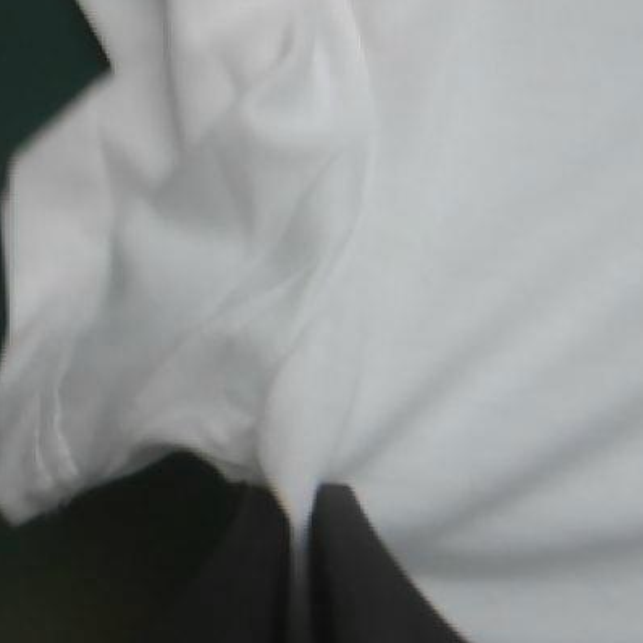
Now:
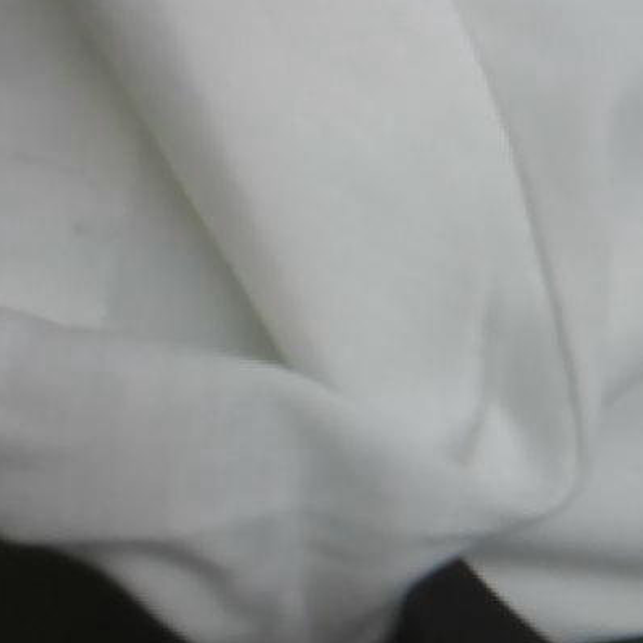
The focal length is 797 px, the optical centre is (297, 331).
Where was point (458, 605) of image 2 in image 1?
on the gripper
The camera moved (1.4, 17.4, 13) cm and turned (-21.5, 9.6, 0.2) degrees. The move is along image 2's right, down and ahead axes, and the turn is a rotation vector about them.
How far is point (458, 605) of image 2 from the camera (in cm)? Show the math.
Match in image 1: it moves with the camera, so can't triangulate
Depth by eye ≈ 8.3 cm
